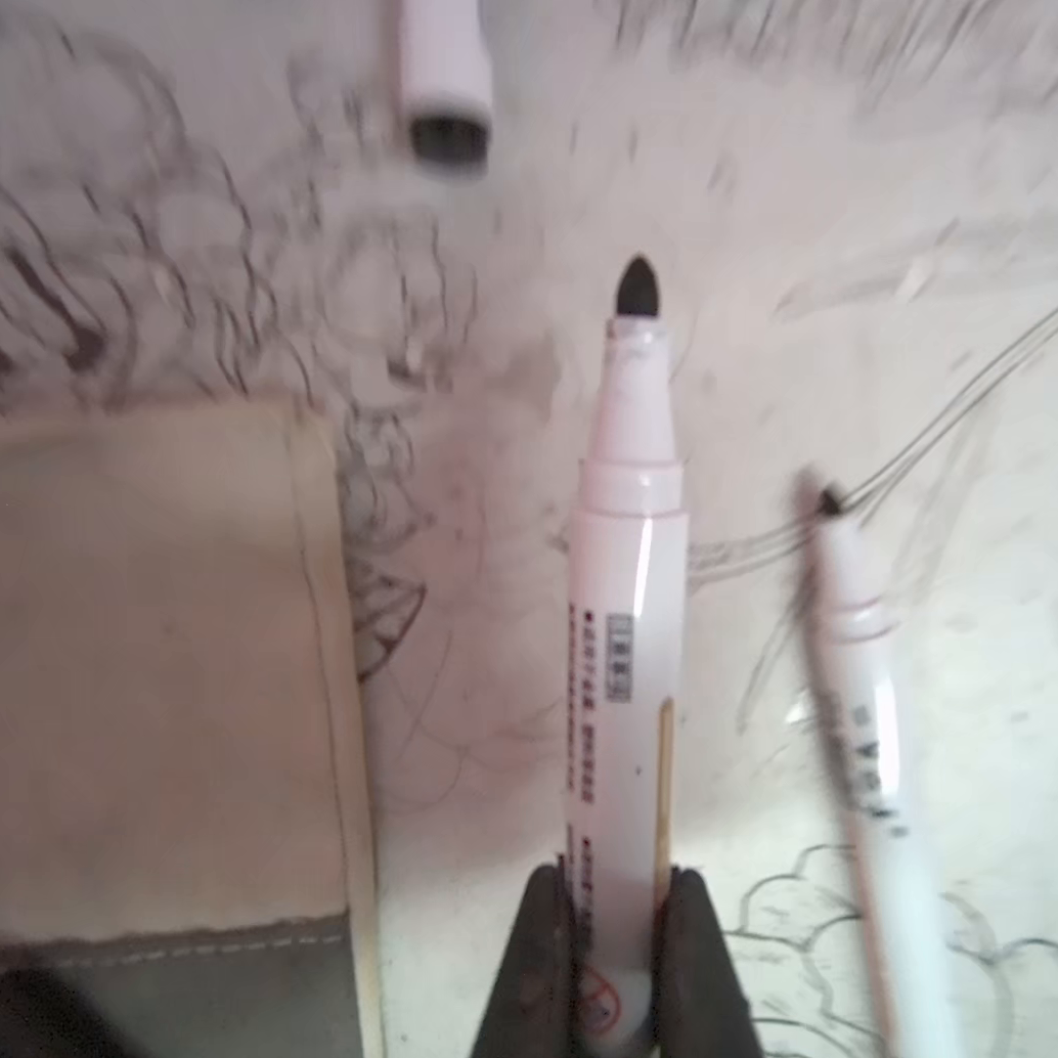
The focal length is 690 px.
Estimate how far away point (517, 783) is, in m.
0.129
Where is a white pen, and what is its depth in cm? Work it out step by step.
Position in the image: (626, 525)
Edge pixels: (567, 700), (674, 702)
Apparent size = √((674 − 567)² + (702 − 700)²) = 107 px
Physical size ≈ 1.2 cm
Depth = focal length × physical size ÷ apparent size = 690 × 1.2 ÷ 107 = 7.7 cm
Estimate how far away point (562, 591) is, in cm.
12.6
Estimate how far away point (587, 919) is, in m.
0.080
